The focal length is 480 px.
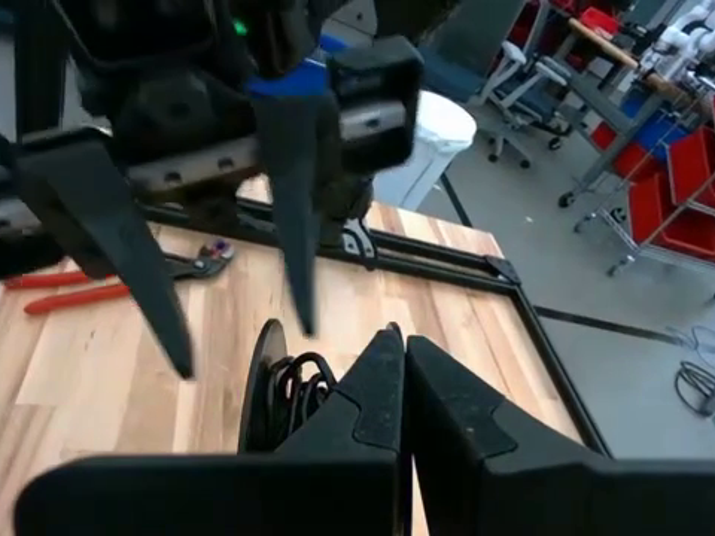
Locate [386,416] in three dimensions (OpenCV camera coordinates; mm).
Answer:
(4, 21, 67)

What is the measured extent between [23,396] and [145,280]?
14.39 inches

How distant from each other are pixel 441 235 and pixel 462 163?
252.9cm

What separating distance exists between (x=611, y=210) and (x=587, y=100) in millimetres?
818

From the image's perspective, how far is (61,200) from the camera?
0.15m

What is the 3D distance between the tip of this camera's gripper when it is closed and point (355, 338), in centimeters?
52.0

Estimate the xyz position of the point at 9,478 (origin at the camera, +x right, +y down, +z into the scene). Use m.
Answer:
(-0.266, 0.161, 0.365)

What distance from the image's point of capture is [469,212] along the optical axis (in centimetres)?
280.3

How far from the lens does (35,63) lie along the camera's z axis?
0.47m

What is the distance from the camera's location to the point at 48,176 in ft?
0.48

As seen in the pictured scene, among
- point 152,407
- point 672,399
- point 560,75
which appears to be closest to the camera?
point 152,407

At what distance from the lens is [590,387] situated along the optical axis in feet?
6.88

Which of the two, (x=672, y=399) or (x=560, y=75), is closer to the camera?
(x=672, y=399)

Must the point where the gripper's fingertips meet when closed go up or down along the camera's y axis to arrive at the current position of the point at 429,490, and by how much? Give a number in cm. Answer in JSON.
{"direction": "down", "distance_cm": 1.8}

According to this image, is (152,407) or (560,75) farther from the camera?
(560,75)

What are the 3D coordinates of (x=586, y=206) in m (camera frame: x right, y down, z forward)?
(1.694, -0.457, 3.558)

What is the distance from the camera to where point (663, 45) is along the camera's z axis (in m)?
2.90

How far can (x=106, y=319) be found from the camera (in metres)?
0.49

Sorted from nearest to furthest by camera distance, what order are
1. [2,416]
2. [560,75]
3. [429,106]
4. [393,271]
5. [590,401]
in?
[2,416], [393,271], [429,106], [590,401], [560,75]

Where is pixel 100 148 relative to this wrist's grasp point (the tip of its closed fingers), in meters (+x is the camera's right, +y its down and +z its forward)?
(-0.091, -0.057, 0.041)

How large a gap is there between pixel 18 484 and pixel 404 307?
0.49 m

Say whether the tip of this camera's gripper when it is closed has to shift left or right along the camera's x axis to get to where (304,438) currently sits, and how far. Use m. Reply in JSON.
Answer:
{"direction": "left", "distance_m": 0.018}

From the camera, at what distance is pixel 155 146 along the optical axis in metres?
0.17

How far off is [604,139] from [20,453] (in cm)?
385.0

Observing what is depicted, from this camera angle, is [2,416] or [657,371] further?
[657,371]

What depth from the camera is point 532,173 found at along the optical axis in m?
3.67

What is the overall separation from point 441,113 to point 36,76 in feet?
5.23
